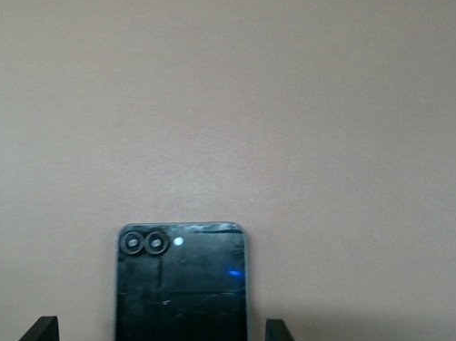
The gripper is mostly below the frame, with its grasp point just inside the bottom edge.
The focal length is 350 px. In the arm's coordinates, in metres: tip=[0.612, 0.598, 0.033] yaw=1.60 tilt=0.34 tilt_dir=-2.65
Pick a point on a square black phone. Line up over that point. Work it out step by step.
Square black phone: at (181, 307)
Spot straight below the gripper: (176, 319)
Error right in the picture ≈ 0.003 m
Error up in the picture ≈ 0.006 m
Picture right, in the arm's axes = (cos(yaw), sin(yaw)) = (cos(1.60), sin(1.60)) = (-0.029, 1.000)
Picture up, in the arm's axes = (-sin(yaw), cos(yaw)) = (-1.000, -0.029)
Move = error right × picture right + error up × picture up = 0.003 × (-0.029, 1.000) + 0.006 × (-1.000, -0.029) = (-0.006, 0.003) m
New position = tip + move = (0.612, 0.598) + (-0.006, 0.003) = (0.606, 0.601) m
Distance to move = √((-0.006)² + 0.003²) = 0.007 m
Lined up already (within 0.02 m)? 0.007 < 0.02, so yes
